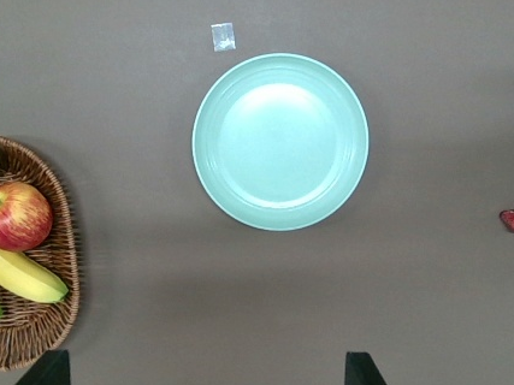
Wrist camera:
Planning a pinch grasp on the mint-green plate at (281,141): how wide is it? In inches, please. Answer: About 7.8 in, judging by the image.
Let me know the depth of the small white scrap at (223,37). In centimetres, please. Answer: Maybe 52.9 cm.
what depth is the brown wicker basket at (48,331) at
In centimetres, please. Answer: Somewhere near 55.3 cm.
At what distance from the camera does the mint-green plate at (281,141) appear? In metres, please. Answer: Maybe 0.541 m.
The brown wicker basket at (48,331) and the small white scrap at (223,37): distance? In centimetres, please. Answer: It comes to 40.1 cm.
